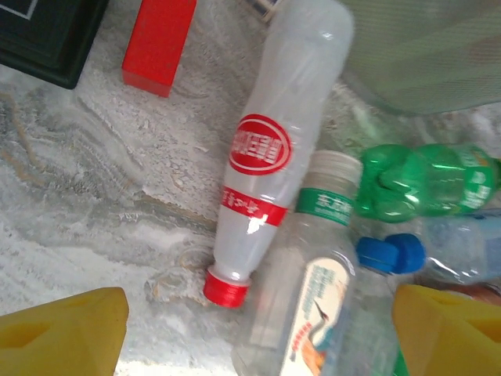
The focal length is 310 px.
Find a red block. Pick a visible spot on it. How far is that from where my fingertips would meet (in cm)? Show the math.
Where the fingertips would meet: at (258, 304), depth ≈ 9.3 cm
Red block: at (159, 43), depth ≈ 18.1 cm
Forward = object depth - fingertip depth = 18.1 - 9.3 = 8.8 cm
Right of the fingertips ≈ -5.8 cm
Down from the fingertips ≈ -12.1 cm
Total distance = √(forward² + right² + down²) = √(8.8² + (-5.8)² + (-12.1)²) = 16.0 cm
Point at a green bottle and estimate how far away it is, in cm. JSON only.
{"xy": [427, 180], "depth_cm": 22.4}
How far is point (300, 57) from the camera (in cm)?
18.4
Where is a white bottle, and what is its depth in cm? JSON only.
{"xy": [266, 149], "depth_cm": 18.3}
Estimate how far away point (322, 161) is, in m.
0.216
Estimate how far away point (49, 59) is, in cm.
15.6
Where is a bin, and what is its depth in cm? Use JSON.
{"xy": [423, 55], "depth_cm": 19.1}
